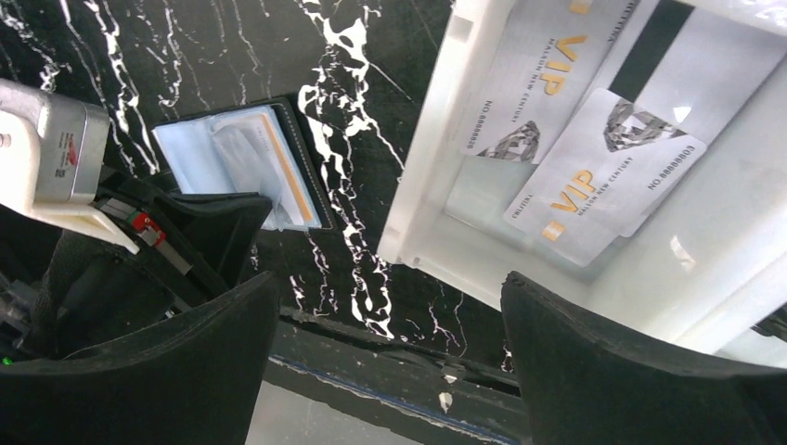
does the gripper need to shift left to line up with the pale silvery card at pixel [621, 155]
no
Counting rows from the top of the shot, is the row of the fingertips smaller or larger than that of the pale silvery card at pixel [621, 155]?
larger
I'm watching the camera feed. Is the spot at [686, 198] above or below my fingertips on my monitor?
above
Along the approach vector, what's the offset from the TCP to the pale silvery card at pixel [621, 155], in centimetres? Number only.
6.3
